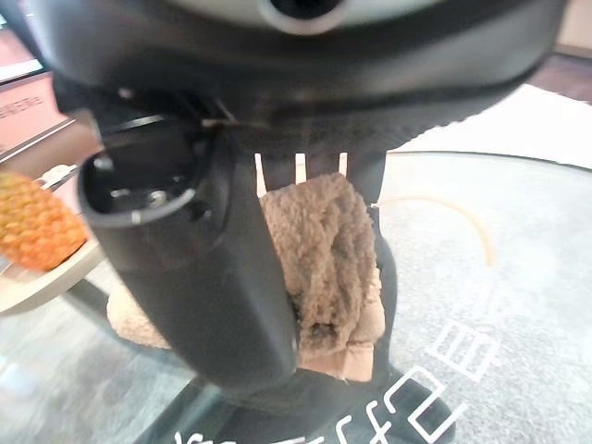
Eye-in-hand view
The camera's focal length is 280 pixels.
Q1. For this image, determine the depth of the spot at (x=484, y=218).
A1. About 18.0cm.

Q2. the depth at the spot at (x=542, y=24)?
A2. Estimated at 4.1cm.

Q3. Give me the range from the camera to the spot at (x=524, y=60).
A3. It's 4.5cm away.

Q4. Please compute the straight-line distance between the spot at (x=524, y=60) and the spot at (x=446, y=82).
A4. 1.2cm or so.

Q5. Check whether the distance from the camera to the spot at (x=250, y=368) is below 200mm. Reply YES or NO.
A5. YES

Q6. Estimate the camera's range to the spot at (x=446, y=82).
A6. About 4.7cm.

